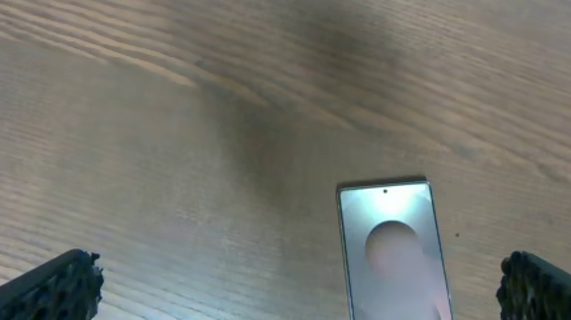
> how far away is the phone from the camera in this shot
Report lengths in millimeters.
approx. 318 mm
> How far above or below the gripper's pointing line is the phone in the wrist camera image (millimeters)?
down 173 mm
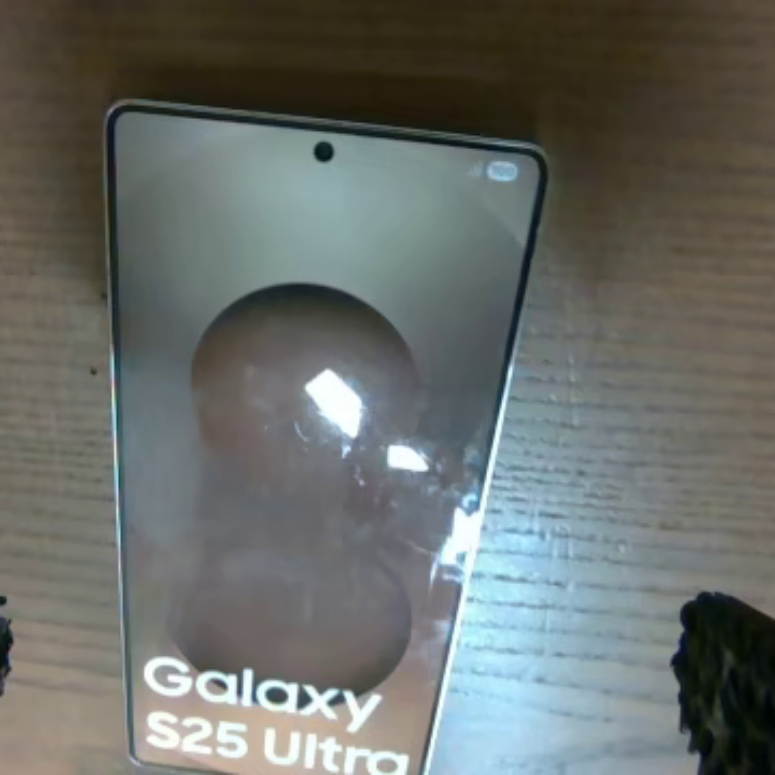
> how far away is the phone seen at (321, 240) from the camera in this shot
Report lengths in millimeters.
approx. 124 mm
> How far above or below the gripper's pointing line is the phone in the wrist camera image (millimeters)?
up 41 mm
